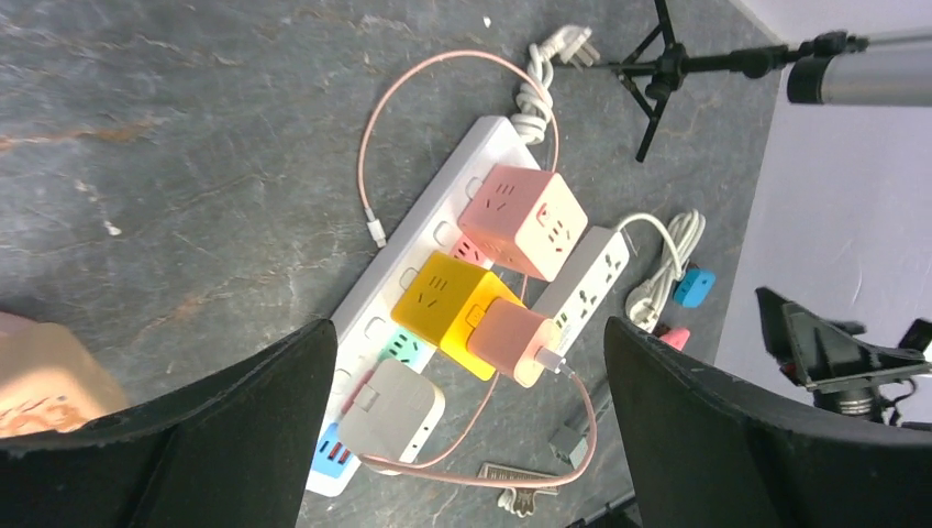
<question>In image coordinates where y increases downward, which object has the bigger y value: the pink cube located at x=522, y=219 or the socket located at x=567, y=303?</question>
<answer>The socket.</answer>
<question>If the arm drove the camera straight at either of the pink cube located at x=522, y=219 or the socket at the same speed, which would leave more time to stop before impact?</question>
<answer>The socket.</answer>
<question>If the gripper closed right now aiming at the socket, on which side of the gripper, from the camera's view, would the socket be left behind, right or left?</question>
<answer>Right.</answer>
<question>If an ultrasonic sensor beside the lens pinged both, which echo would return last: the socket or the yellow cube located at x=454, y=288?</question>
<answer>The socket.</answer>
